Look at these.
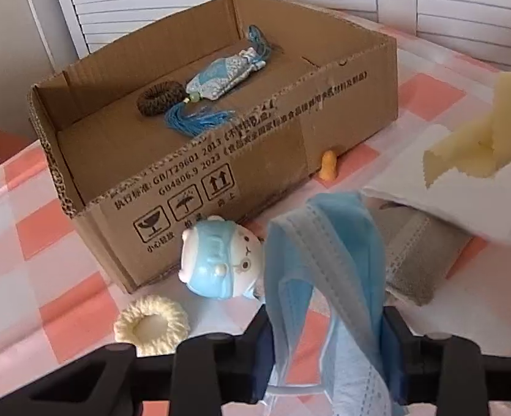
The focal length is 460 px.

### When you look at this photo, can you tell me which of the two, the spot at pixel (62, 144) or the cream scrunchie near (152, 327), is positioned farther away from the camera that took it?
the spot at pixel (62, 144)

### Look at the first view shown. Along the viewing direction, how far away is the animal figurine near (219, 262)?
0.246 metres

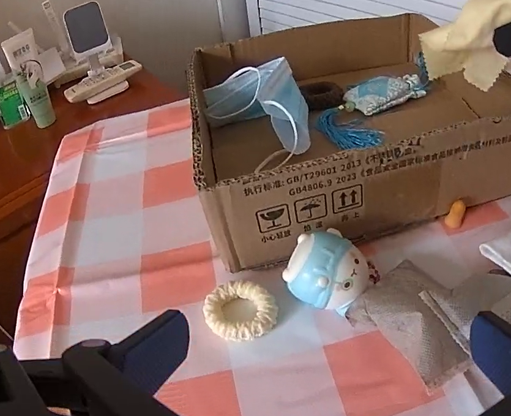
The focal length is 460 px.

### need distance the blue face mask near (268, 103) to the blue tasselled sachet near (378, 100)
0.111 metres

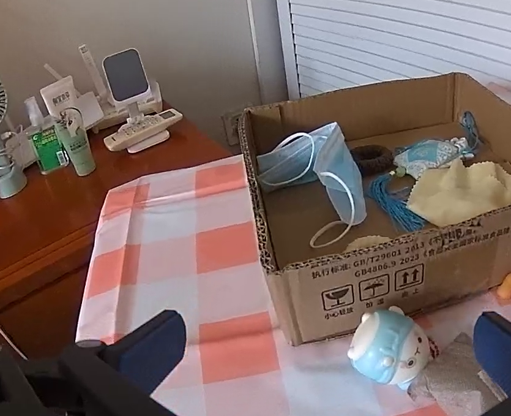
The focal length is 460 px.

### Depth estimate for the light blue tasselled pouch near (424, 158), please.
0.400 metres

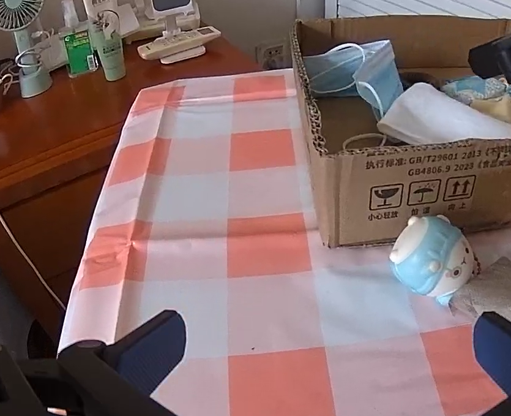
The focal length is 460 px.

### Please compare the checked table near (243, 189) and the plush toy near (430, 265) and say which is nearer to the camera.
the plush toy

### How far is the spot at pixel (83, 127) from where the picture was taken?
0.568 metres

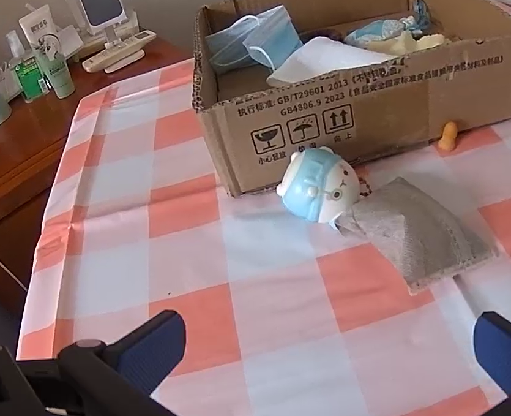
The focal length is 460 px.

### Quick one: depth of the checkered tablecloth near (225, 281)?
0.281 metres

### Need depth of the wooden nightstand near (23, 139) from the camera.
0.631 metres

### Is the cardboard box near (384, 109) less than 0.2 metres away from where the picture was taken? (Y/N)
N

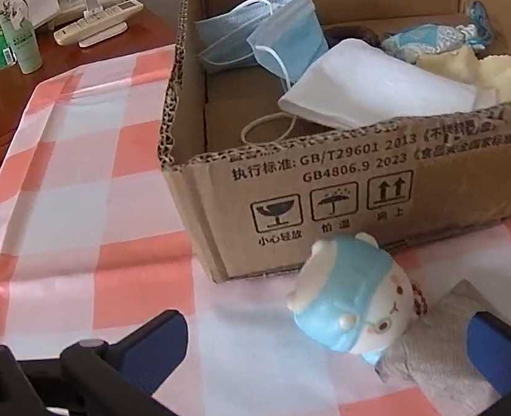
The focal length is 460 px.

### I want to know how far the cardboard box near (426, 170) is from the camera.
0.180 metres

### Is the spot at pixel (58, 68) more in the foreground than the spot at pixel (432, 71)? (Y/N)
N

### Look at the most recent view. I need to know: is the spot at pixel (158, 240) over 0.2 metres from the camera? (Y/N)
Y

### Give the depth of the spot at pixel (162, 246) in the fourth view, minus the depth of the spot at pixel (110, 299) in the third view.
-0.066 metres

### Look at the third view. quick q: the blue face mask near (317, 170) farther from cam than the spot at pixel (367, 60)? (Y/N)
N

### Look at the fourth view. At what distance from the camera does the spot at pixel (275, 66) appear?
1.104 metres

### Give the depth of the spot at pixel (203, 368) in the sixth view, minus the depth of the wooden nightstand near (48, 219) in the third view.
-0.420 metres

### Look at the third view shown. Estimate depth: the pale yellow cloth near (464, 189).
0.367 metres

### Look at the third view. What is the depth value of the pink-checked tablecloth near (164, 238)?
0.436 metres

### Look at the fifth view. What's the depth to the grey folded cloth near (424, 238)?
0.231 metres

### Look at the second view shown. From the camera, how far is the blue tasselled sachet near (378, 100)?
0.394 metres

